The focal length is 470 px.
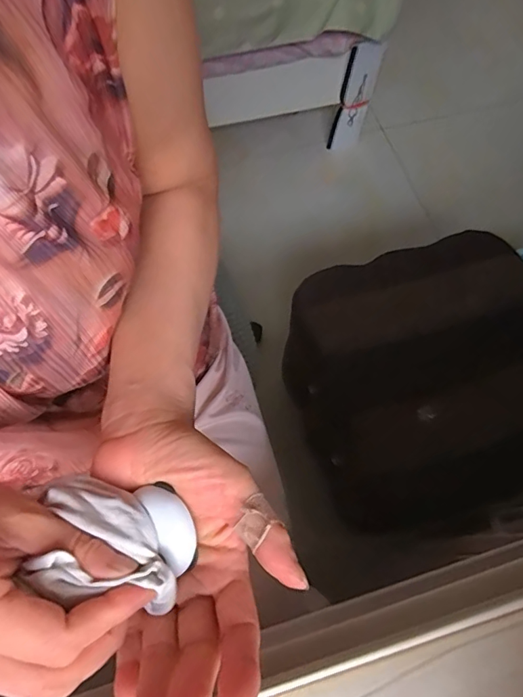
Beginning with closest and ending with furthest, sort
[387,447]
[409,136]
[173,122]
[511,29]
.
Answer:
[173,122]
[387,447]
[409,136]
[511,29]

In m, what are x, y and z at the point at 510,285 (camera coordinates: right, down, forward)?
(0.374, -0.095, 0.713)

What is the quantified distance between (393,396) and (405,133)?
90.4 centimetres

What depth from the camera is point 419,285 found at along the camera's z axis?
2.286 ft

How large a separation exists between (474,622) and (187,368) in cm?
20.6

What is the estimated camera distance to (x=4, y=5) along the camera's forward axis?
0.566ft

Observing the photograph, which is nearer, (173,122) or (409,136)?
(173,122)

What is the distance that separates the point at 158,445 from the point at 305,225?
116.8 centimetres

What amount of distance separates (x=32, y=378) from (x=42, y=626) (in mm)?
141

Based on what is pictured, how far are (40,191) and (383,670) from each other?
0.933 feet

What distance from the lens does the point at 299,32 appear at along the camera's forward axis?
95.7cm

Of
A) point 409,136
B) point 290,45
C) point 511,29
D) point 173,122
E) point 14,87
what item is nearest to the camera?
point 14,87

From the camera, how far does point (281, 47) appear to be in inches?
38.52

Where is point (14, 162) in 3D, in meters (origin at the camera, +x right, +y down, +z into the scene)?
(-0.108, -0.081, 0.207)

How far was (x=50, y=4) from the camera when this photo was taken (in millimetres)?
187

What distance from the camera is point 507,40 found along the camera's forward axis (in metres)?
1.383

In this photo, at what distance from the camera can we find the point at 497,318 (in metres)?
0.688

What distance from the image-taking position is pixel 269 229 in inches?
51.25

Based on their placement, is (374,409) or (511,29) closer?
(374,409)

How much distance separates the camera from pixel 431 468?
656 mm

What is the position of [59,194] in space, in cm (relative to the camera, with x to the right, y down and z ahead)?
(-9.6, -7.3, 22.6)

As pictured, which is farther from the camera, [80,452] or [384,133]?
[384,133]

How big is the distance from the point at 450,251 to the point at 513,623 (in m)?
0.581
